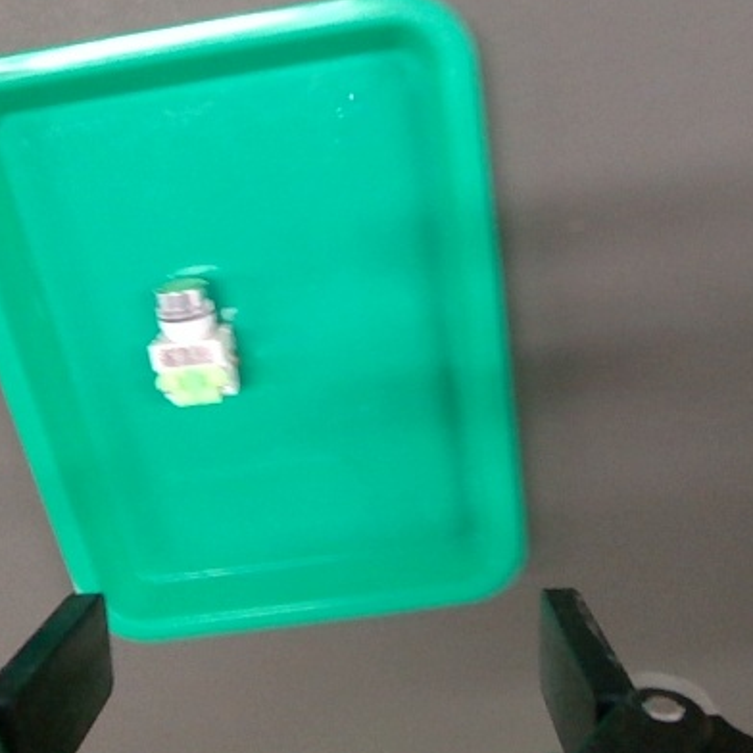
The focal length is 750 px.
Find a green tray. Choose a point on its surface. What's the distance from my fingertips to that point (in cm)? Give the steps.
Where the fingertips would meet: pixel (327, 641), depth ≈ 16.4 cm
Green tray: pixel (289, 154), depth ≈ 37.4 cm
Forward = object depth - fingertip depth = 37.4 - 16.4 = 21.0 cm
Right of the fingertips ≈ -3.3 cm
Down from the fingertips ≈ -16.5 cm
Straight-line distance = √(forward² + right² + down²) = √(21.0² + (-3.3)² + (-16.5)²) = 26.9 cm
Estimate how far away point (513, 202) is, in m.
0.38
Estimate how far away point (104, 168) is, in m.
0.38
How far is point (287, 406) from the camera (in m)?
0.42
